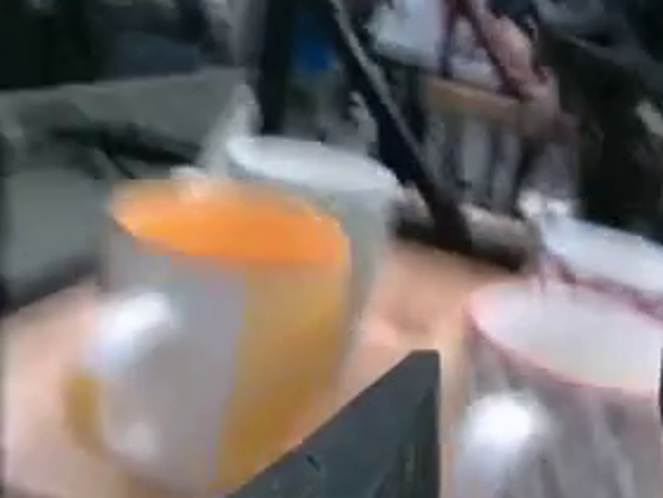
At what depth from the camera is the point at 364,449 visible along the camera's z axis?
0.245ft

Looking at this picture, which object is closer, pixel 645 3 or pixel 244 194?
pixel 244 194

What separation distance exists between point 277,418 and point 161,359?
0.050 m

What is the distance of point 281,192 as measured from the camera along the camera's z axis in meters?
0.353

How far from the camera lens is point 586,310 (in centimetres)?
27.6

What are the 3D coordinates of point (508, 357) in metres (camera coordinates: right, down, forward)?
(0.054, 0.033, 0.228)

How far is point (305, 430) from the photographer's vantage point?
1.075 ft

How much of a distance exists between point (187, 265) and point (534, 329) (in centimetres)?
12.0

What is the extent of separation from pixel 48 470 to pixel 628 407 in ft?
0.690

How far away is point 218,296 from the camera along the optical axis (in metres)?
0.265

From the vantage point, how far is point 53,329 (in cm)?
52.0

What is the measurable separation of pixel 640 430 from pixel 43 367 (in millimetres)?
359

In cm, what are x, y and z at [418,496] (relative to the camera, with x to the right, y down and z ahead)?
(1.0, 2.7, 8.4)

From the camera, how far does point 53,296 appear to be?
1.842 ft

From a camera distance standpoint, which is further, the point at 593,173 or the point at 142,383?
the point at 593,173

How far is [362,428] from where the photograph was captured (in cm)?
8.0

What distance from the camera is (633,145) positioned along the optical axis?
54.1 cm

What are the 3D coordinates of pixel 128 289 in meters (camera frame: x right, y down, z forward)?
(-0.067, 0.014, 0.277)

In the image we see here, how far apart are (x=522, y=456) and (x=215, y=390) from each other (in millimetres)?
115

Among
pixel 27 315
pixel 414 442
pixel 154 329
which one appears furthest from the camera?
pixel 27 315

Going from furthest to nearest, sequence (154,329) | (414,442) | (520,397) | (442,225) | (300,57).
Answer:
(300,57), (442,225), (154,329), (520,397), (414,442)

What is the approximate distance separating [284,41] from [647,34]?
39.0 centimetres
